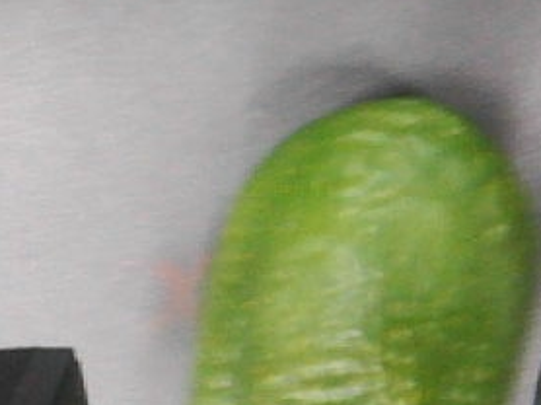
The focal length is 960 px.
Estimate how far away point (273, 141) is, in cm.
17.0
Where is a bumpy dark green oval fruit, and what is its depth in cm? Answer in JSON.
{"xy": [368, 298], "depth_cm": 13.7}
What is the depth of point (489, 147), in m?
0.148
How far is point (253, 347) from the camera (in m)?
0.143
